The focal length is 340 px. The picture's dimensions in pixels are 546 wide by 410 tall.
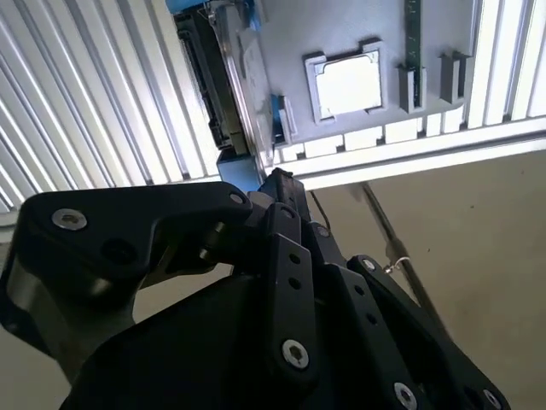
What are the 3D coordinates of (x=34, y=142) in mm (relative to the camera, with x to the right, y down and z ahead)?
(-237, -61, 335)

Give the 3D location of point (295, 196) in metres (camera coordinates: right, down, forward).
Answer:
(0.011, -0.003, 0.148)

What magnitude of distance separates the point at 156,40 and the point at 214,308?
27.7cm

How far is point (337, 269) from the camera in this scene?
100 mm

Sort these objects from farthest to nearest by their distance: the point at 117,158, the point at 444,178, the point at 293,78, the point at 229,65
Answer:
the point at 444,178 > the point at 117,158 > the point at 293,78 > the point at 229,65

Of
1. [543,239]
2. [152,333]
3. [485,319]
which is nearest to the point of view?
[152,333]

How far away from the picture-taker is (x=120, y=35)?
28.2cm

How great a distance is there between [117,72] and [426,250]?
1.43 meters

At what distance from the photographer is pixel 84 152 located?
342mm

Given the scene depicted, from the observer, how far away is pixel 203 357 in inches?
2.55

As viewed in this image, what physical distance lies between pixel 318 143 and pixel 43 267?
29.2cm

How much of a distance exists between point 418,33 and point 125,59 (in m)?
0.24

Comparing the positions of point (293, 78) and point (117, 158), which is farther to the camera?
point (117, 158)

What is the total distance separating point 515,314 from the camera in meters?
1.57

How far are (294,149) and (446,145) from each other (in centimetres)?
15.0

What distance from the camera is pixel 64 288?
6.6 cm

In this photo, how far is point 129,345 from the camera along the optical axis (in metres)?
0.06

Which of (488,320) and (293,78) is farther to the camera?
(488,320)

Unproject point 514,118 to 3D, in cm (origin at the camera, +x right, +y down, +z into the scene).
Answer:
(23.1, -8.1, 31.8)

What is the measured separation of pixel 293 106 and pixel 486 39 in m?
0.17

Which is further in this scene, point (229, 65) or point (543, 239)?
point (543, 239)

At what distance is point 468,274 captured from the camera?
4.856 feet

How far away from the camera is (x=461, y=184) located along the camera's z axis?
127.6 centimetres
